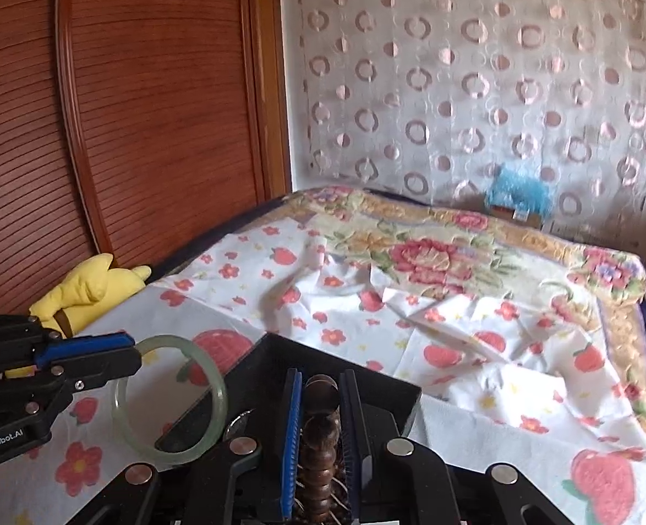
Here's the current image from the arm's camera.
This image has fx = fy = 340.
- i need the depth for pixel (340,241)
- ~44in
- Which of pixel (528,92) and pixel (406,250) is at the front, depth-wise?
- pixel (406,250)
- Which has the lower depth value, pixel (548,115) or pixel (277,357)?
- pixel (277,357)
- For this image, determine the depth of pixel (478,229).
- ~45in
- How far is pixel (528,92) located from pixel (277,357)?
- ~74in
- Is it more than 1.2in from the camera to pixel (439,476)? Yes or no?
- yes
